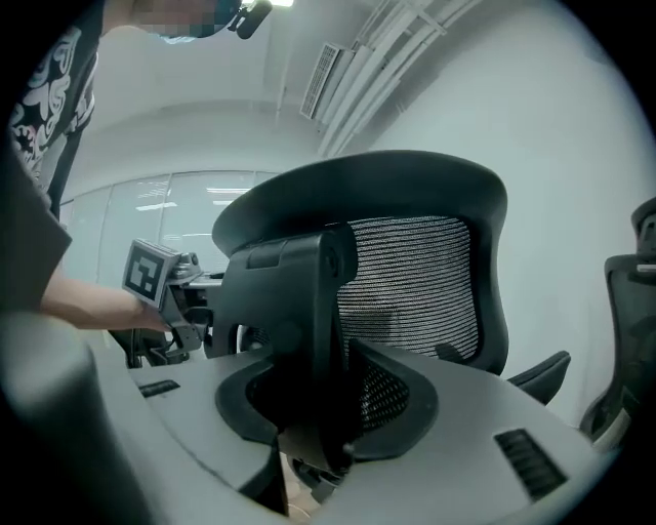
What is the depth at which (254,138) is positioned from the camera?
5.274 feet

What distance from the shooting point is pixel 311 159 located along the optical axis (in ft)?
6.236

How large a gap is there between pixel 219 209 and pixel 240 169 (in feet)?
1.799

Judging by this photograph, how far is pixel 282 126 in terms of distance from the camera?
5.675ft

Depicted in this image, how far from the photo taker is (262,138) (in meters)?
1.647

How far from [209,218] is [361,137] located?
87.92 inches

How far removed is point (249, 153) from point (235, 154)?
0.592ft

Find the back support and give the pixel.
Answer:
(296, 339)

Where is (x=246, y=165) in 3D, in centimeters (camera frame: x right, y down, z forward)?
(-99.5, -115.1, 159.4)

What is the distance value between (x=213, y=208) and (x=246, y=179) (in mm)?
509

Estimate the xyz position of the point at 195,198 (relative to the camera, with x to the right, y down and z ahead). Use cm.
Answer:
(-151.7, -70.3, 138.2)

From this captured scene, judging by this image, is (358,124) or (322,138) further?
(322,138)

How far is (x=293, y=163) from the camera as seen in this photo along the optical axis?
1.811 metres

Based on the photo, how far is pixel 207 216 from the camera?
1.447 m

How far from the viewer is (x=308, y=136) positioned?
1.879 meters

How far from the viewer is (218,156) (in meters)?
1.456
